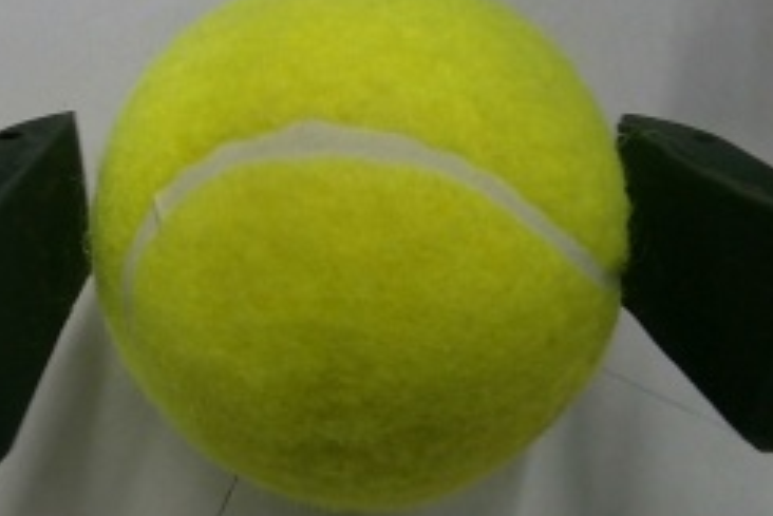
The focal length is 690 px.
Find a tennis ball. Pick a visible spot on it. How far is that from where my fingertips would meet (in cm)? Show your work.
Where the fingertips would meet: pixel (331, 185), depth ~ 10.8 cm
Tennis ball: pixel (359, 220), depth ~ 5.8 cm
Ahead = object depth - fingertip depth = 5.8 - 10.8 = -5.0 cm
Right of the fingertips ~ 0.0 cm
Down from the fingertips ~ 0.5 cm
Total distance = sqrt(ahead**2 + right**2 + down**2) = sqrt((-5.0)**2 + 0.0**2 + 0.5**2) = 5.0 cm
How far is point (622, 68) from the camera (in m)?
0.156
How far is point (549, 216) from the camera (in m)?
0.062
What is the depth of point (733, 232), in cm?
7.3
